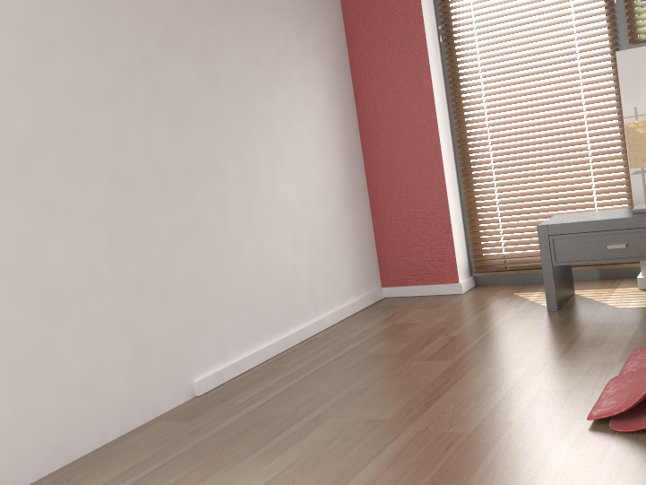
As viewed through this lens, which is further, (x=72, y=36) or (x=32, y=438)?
(x=72, y=36)

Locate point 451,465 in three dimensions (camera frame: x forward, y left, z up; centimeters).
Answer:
(222, -35, -62)

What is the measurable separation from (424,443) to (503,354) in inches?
37.9

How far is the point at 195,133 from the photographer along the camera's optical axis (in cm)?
343

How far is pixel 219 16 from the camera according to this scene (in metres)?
3.66

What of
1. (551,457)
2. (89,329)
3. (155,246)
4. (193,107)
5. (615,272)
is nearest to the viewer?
(551,457)

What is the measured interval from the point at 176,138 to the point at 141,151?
0.77 feet

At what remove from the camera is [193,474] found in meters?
2.42

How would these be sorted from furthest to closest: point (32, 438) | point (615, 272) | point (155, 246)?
point (615, 272)
point (155, 246)
point (32, 438)

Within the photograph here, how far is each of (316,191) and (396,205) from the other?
0.68 metres

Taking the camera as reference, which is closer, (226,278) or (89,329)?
(89,329)

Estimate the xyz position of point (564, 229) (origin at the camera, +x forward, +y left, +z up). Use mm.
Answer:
(3813, -1140, 60)

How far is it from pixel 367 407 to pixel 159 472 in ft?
2.53

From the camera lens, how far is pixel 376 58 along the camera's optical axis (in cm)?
470

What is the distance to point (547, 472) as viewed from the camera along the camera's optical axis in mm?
2097

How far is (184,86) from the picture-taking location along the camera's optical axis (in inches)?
133

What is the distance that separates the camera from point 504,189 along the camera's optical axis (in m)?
4.65

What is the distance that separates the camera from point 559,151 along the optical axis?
447cm

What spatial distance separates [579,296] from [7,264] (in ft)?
9.37

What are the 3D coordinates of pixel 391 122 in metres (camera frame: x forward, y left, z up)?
(4.72, -0.41, 0.71)

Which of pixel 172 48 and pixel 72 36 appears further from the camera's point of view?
pixel 172 48

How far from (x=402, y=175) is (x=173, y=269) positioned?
193 centimetres

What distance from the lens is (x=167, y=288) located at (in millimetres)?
3192
